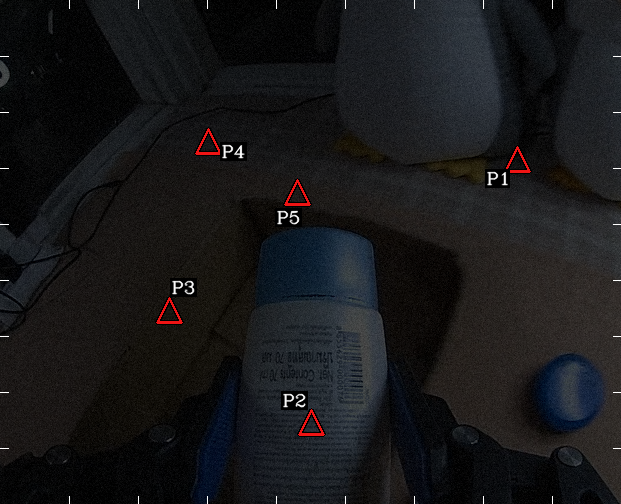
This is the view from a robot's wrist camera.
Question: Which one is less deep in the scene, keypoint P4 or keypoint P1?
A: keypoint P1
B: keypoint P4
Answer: A

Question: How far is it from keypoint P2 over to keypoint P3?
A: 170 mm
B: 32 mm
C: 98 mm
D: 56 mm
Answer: A

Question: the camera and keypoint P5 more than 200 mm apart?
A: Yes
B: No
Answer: A

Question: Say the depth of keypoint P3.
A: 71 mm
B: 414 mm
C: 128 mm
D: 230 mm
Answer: D

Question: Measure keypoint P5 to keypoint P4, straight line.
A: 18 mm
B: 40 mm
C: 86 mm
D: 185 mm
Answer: D

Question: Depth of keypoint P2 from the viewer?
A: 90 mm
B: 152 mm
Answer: A

